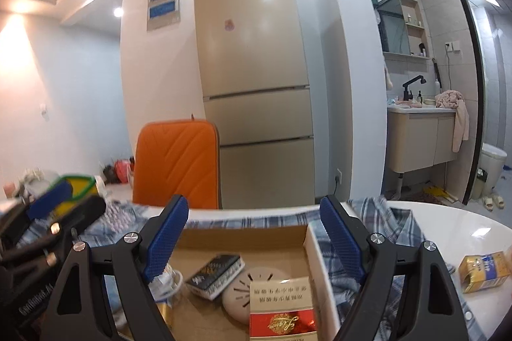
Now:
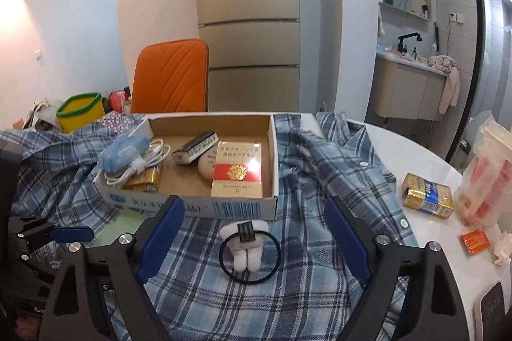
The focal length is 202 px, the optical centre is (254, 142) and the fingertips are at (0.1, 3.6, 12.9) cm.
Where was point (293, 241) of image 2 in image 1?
out of view
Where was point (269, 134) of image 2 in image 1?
[308, 252]
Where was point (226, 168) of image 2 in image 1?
[267, 319]
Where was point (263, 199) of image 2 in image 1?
out of view
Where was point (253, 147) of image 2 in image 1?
[298, 285]
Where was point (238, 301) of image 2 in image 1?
out of view
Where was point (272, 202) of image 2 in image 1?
out of view
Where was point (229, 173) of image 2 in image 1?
[272, 326]
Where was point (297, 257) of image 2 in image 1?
out of view
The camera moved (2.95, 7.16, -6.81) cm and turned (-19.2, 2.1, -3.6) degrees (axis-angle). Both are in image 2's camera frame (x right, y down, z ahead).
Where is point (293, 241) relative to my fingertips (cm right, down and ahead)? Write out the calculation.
Same point in image 1: out of view, so can't triangulate
Depth ≈ 17.9 cm
Right of the camera ≈ 3.9 cm
Down from the camera ≈ 9.8 cm
From the fingertips = (right, down, depth) - fingertips = (3.9, 9.8, 17.9) - (0.1, 3.6, 12.9) = (3.8, 6.2, 5.0) cm
Is that point where the fingertips would close? no
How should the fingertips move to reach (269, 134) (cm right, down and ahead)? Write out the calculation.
Same point in image 1: (308, 252)
Lens distortion: too large to triangulate
Depth ≈ 33.7 cm
Right of the camera = (x - centre x) · depth / focal length = (269 - 254) · 33.7 / 202 = 2.5 cm
Down from the camera = (y - centre y) · depth / focal length = (134 - 142) · 33.7 / 202 = -1.3 cm
From the fingertips = (right, down, depth) - fingertips = (2.5, -1.3, 33.7) - (0.1, 3.6, 12.9) = (2.4, -4.9, 20.8) cm
Is that point where the fingertips would close? no
